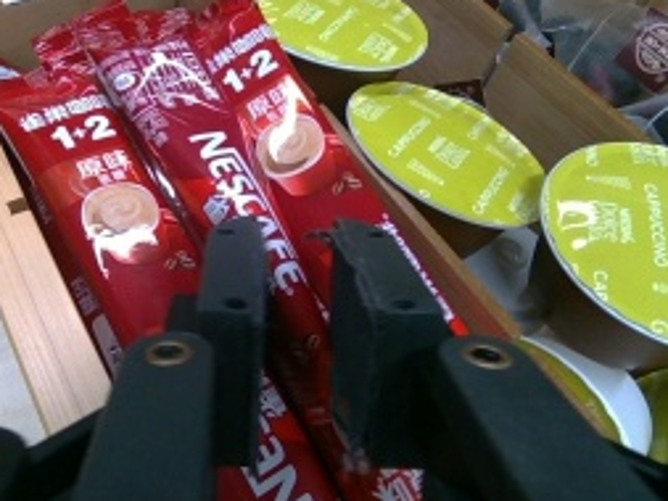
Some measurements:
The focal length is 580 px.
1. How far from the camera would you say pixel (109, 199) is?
Roughly 110 mm.
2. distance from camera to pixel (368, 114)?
Roughly 138 mm.
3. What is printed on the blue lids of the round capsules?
The capsule lids are actually yellow-green rather than blue, and they have the word "Cappuccino" printed on them.
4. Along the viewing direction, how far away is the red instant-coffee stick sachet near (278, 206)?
Roughly 122 mm.
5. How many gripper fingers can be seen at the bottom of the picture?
Two dark gripper fingers are visible.
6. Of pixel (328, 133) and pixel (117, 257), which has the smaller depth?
Pixel (117, 257).
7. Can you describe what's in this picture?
A dark two-fingered gripper is positioned over a wooden box with compartments holding red Nescafé coffee sticks and round cappuccino capsules with yellow-green lids.
